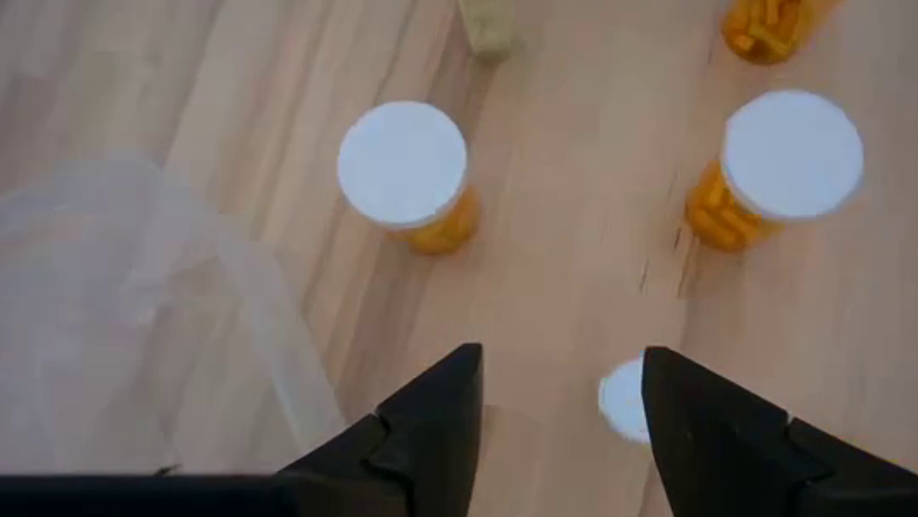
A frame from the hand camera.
the small white cap at pixel (621, 400) forward offset from fingertips along the gripper's axis	59 millimeters
the small white cap at pixel (621, 400) offset above or below gripper aim (wrist camera)	43 millimeters down
the small white cap at pixel (621, 400) left/right from fingers	22 millimeters right
